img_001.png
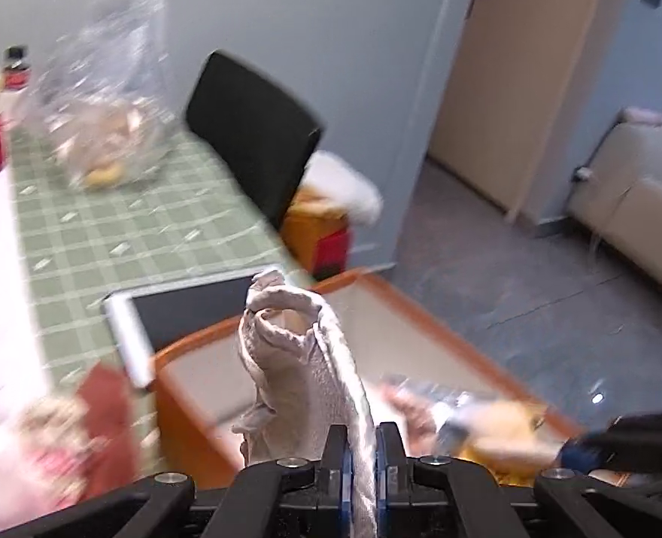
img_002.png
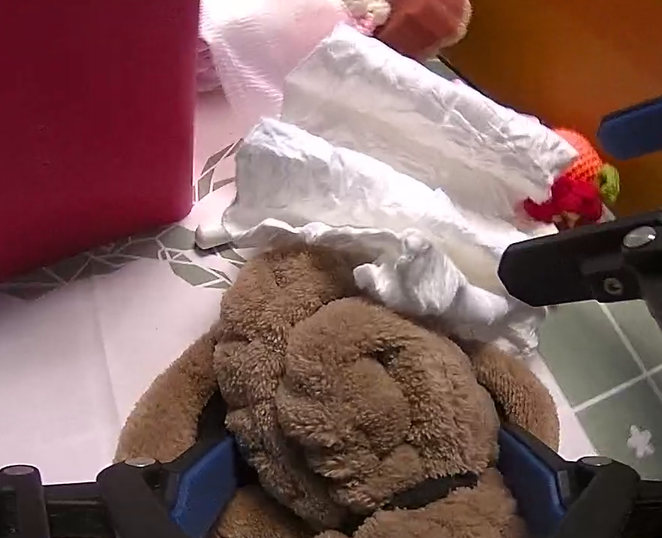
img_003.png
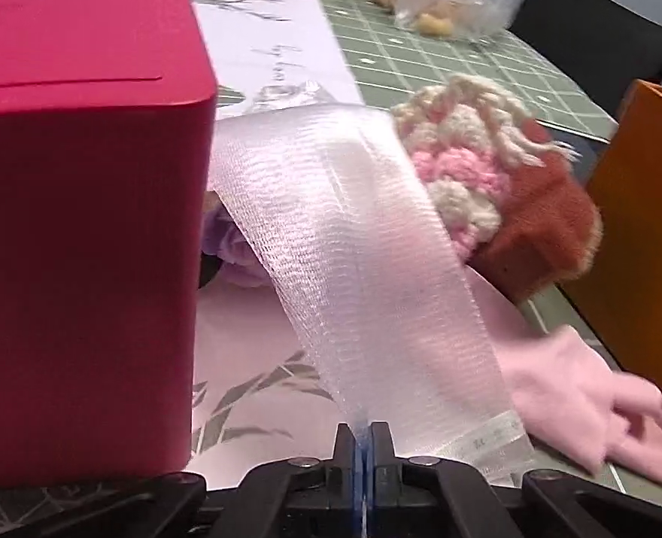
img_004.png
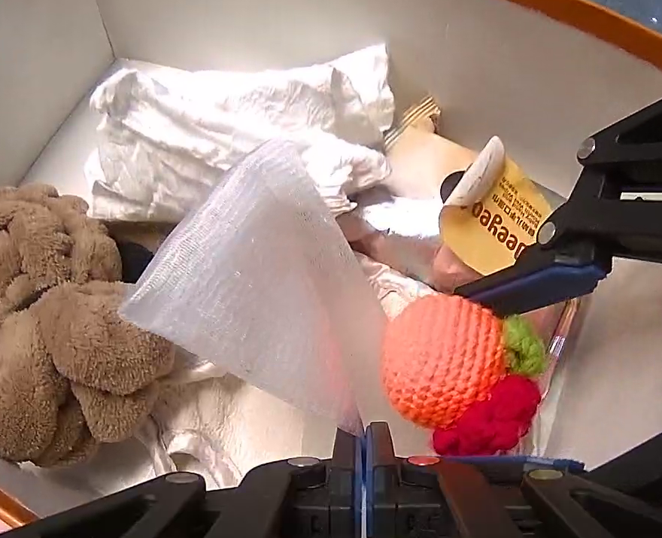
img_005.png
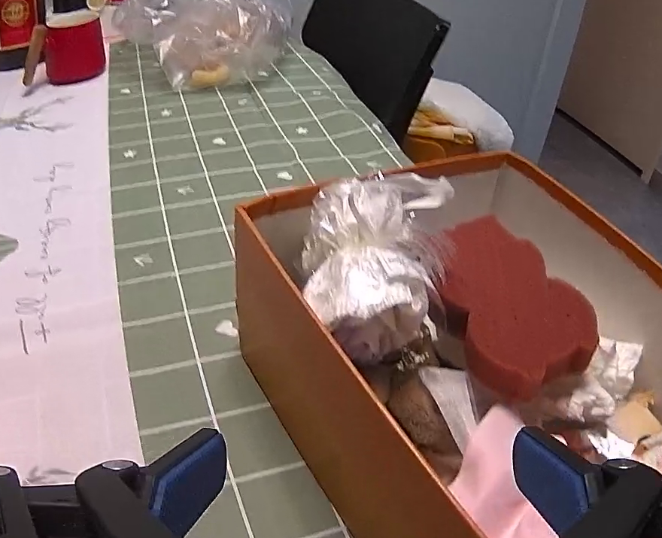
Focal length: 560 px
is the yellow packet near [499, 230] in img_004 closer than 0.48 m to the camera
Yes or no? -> Yes.
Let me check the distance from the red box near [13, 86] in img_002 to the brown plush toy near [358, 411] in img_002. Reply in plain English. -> The real-world distance between the red box near [13, 86] in img_002 and the brown plush toy near [358, 411] in img_002 is approximately 0.127 m.
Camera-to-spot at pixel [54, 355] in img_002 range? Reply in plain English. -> The depth of the spot at pixel [54, 355] in img_002 is 0.168 m.
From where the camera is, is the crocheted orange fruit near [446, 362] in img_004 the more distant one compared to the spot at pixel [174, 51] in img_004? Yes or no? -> No.
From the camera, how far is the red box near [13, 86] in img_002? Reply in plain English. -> Measured from the camera, the red box near [13, 86] in img_002 is 0.135 m away.
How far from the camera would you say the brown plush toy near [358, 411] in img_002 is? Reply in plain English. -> The camera depth at the brown plush toy near [358, 411] in img_002 is 0.118 m.
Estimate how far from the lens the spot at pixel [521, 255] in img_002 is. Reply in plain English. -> Measured from the camera, the spot at pixel [521, 255] in img_002 is 0.135 m away.
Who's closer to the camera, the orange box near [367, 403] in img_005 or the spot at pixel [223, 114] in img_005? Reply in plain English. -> For the orange box near [367, 403] in img_005 versus the spot at pixel [223, 114] in img_005, closer to the camera is the orange box near [367, 403] in img_005.
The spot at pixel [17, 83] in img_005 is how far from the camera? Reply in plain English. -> The distance between the lens and the spot at pixel [17, 83] in img_005 is 0.726 m.
